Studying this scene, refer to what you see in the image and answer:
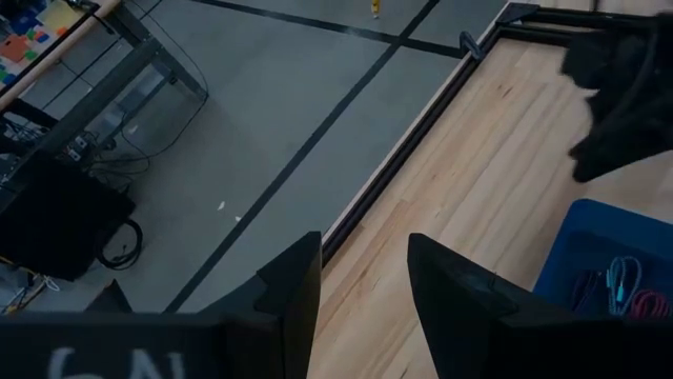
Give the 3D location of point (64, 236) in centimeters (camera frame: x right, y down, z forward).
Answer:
(-165.4, 26.3, 203.1)

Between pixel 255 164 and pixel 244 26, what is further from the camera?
pixel 244 26

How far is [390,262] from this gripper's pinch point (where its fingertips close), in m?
0.462

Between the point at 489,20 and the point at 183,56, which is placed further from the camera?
the point at 183,56

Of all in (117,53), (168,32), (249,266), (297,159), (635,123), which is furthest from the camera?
(168,32)

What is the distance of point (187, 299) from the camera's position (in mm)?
1794

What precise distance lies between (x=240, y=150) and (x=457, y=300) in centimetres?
231.6

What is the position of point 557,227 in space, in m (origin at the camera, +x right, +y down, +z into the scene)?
(0.316, 0.051, 0.487)

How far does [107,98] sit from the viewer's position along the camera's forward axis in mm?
2167

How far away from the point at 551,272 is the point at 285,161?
173.4 cm

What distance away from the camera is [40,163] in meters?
1.895

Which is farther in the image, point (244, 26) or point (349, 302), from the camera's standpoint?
point (244, 26)

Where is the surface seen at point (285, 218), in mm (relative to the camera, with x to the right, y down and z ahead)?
(-287, 138, 1832)

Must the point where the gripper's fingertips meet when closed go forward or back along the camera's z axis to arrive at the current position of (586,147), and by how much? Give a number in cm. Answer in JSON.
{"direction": "forward", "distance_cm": 21.0}

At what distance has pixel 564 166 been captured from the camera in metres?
0.528

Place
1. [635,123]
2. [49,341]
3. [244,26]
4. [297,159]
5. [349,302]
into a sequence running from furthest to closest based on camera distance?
[244,26] > [297,159] > [349,302] > [635,123] > [49,341]

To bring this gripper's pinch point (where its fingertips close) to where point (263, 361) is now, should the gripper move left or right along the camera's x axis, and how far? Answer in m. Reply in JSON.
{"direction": "left", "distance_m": 0.021}

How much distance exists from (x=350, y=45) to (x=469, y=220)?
2195mm

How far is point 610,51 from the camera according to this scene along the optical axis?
0.250m

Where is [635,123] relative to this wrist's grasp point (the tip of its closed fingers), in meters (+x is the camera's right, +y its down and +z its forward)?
(0.225, -0.074, 0.157)

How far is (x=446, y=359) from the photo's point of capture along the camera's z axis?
0.260 ft

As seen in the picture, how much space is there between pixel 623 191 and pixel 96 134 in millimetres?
3136

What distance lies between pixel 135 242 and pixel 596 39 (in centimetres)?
244.4

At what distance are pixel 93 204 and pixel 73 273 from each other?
0.452 meters

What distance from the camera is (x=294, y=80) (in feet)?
8.045

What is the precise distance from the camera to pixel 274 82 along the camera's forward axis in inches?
99.91

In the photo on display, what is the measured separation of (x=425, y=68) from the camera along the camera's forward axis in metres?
2.038
